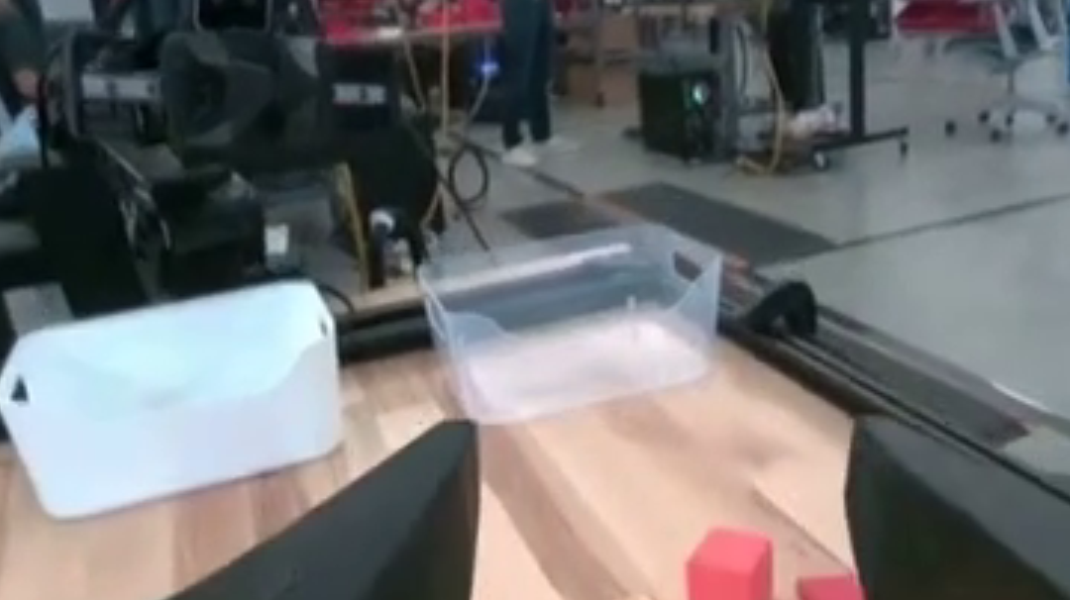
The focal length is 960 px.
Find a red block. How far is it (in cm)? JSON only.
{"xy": [732, 559], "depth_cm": 42.7}
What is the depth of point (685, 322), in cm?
66.9
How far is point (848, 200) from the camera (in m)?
4.382
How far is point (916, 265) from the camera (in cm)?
349.3
